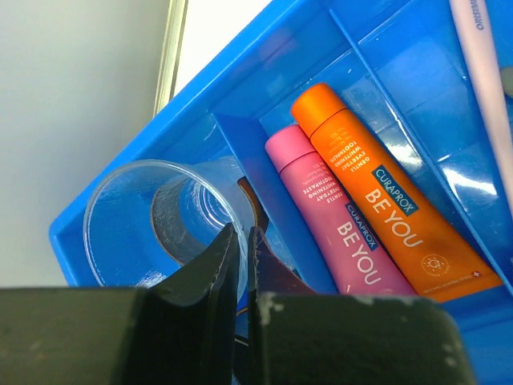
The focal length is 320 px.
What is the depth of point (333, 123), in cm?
18.3
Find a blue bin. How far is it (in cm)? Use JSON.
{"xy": [389, 55], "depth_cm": 18.7}
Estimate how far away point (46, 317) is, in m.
0.03
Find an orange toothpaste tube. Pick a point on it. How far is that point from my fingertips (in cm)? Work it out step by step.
Where the fingertips would meet: pixel (244, 232), depth ≈ 14.9 cm
Orange toothpaste tube: pixel (442, 268), depth ≈ 17.7 cm
Forward = object depth − fingertip depth = 17.7 − 14.9 = 2.8 cm
Right of the fingertips ≈ 11.2 cm
Down from the fingertips ≈ 2.4 cm
Distance = √(forward² + right² + down²) = √(2.8² + 11.2² + 2.4²) = 11.8 cm
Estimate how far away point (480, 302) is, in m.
0.18
